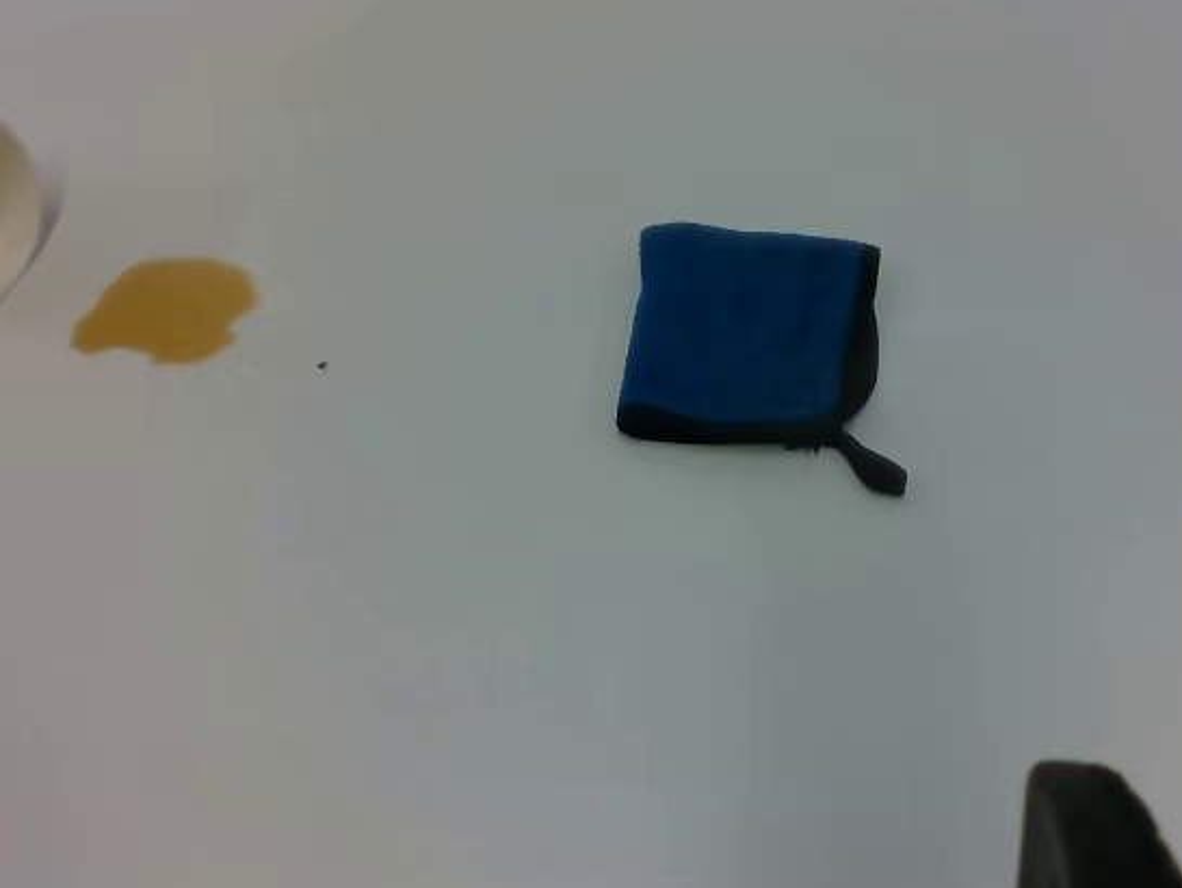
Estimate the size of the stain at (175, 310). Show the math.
Real size ≈ 7.1 cm
Opposite edges: (92, 310), (250, 310)
Size in the image = 250 − 92 = 158 px
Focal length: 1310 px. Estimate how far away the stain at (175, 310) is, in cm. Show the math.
Depth = focal length × real size ÷ size in the image = 1310 × 7.1 ÷ 158 = 58.9 cm
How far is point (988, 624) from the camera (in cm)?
51.8
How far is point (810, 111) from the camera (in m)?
0.67
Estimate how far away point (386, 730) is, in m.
0.50
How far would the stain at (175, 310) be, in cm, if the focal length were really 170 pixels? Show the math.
Depth = focal length × real size ÷ size in the image = 170 × 7.1 ÷ 158 = 7.6 cm
